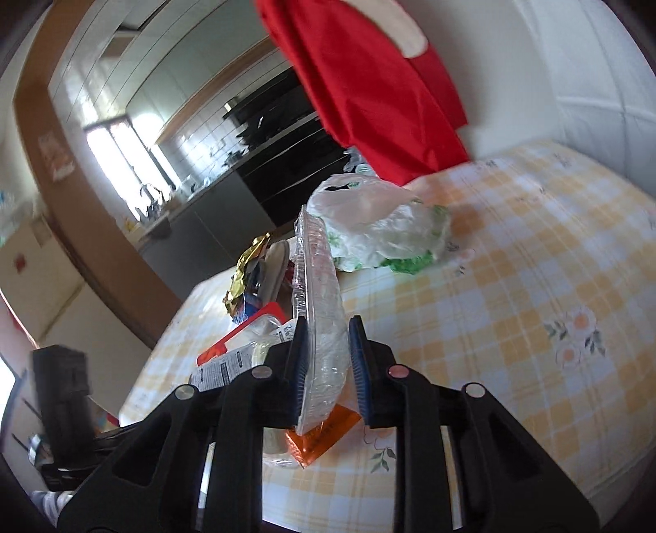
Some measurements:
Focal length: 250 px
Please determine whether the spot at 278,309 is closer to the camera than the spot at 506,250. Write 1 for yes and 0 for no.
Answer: 0
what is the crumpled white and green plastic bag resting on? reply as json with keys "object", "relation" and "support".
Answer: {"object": "plastic bag", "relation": "on", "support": "table with a checked tablecloth"}
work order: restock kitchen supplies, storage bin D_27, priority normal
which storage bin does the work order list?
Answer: the work order lists storage bin D_27.
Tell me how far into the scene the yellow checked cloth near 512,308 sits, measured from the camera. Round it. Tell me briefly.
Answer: About 20 centimetres from the camera.
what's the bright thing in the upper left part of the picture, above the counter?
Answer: a window
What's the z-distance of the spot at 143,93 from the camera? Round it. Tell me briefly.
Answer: About 167 centimetres.
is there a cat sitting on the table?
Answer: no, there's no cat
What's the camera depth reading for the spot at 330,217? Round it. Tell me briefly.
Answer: Roughly 33 centimetres.
